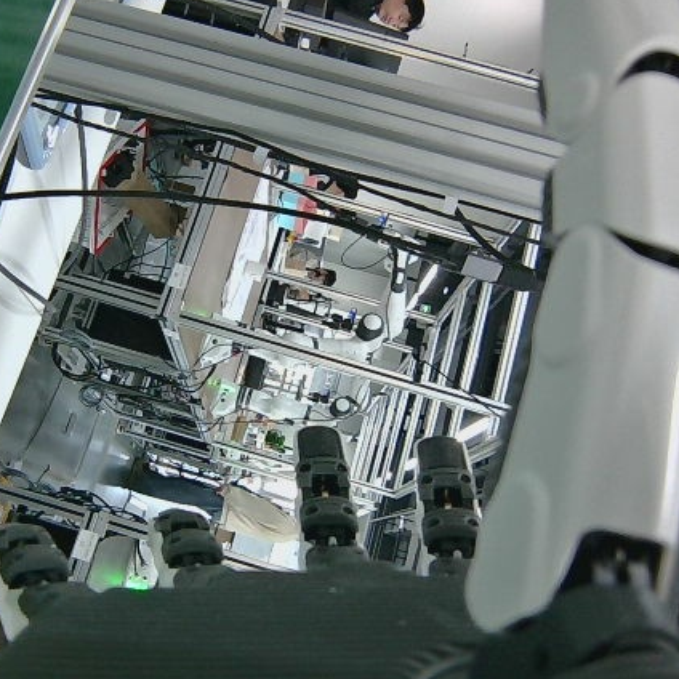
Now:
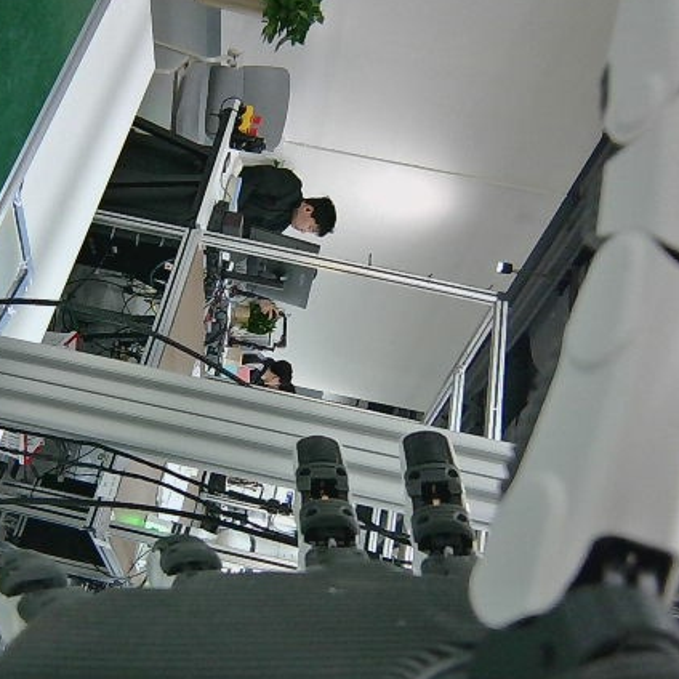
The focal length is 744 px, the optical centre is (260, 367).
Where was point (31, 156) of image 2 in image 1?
out of view
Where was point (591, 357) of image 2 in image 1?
on the gripper
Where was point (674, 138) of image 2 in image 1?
moved
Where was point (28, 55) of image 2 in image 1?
out of view
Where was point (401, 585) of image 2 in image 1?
on the gripper
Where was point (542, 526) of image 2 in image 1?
on the gripper
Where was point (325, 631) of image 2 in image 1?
on the gripper
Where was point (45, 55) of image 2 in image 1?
out of view
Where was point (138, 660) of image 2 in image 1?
on the gripper
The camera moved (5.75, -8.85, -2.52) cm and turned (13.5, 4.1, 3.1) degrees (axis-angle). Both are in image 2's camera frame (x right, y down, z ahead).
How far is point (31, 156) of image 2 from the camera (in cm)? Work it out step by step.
Same point in image 1: out of view, so can't triangulate
Depth ≈ 47.3 cm
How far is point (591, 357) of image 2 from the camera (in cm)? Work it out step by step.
Same point in image 1: it moves with the camera, so can't triangulate
Depth ≈ 8.2 cm
